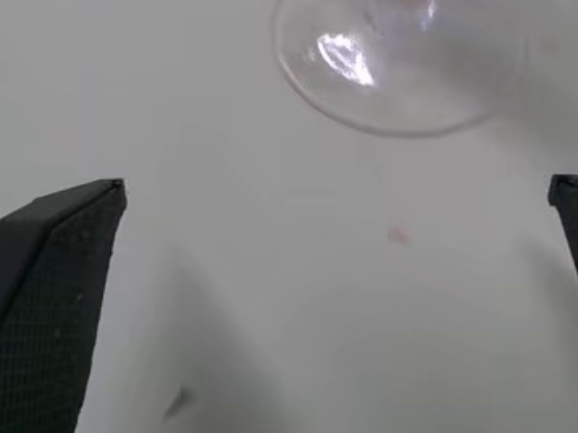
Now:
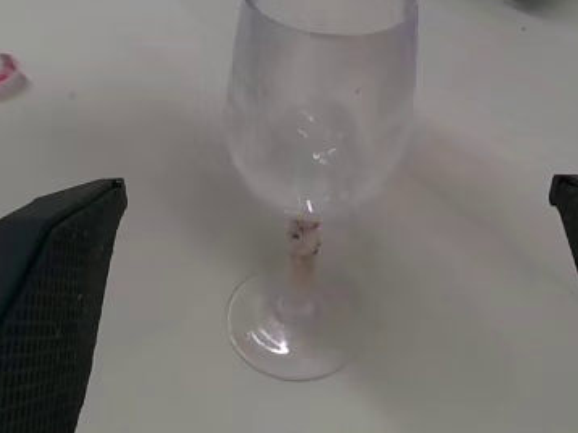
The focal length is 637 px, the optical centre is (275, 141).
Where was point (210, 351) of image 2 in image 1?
[241, 79]
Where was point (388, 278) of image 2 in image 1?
out of view
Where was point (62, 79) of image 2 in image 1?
out of view
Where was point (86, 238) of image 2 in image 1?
on the gripper
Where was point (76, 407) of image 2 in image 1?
on the gripper
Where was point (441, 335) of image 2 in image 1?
out of view
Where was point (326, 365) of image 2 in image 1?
[458, 111]
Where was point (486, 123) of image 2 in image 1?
out of view
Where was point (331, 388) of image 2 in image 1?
[466, 151]
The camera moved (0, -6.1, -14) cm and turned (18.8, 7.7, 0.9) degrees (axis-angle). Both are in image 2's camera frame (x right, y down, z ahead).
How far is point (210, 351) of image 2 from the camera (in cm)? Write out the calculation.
In image 1: (241, 79)
Lens distortion: small
Corrected for the turn = (241, 79) rotated by (-18.8, -7.7, -0.9) degrees = (152, 293)
Parallax in x = 152 - 210 = -58 px
Pixels from centre = 152 - 275 = -123 px
Depth = (focal length * move right - pixels from centre * move ahead) / parallax = (637 * 0 - (-123) * (-14)) / (-58) = (0 - 1722) / (-58) = -1722 / (-58) = 29.7 cm
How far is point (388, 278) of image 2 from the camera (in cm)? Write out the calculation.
In image 1: out of view, so can't triangulate
Depth by eye ~ 33.4 cm
